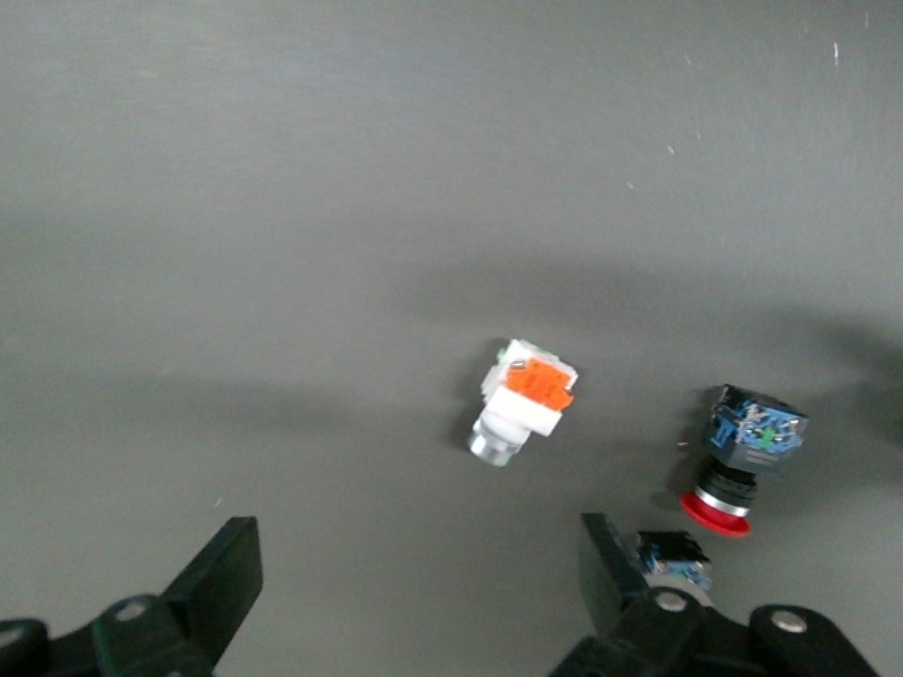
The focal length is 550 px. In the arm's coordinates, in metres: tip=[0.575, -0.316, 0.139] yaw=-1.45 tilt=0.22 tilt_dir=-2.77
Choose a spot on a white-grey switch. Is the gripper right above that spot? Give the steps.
White-grey switch: pixel (522, 401)
Going straight down, the gripper lands at: (421, 382)
Offset right in the image ≈ 0.050 m
Offset up in the image ≈ 0.000 m
Image right, in the arm's axes = (cos(yaw), sin(yaw)) = (cos(-1.45), sin(-1.45)) = (0.121, -0.993)
Image up, in the arm's axes = (-sin(yaw), cos(yaw)) = (0.993, 0.121)
Move = offset right · image right + offset up · image up = 0.050 · (0.121, -0.993) + 0.000 · (0.993, 0.121) = (0.006, -0.050) m
Target = tip + move = (0.575, -0.316) + (0.006, -0.050) = (0.581, -0.366) m
Distance to move = √(0.006² + (-0.050)²) = 0.050 m
Lined up (within 0.02 m)? 0.050 ≥ 0.02, so no
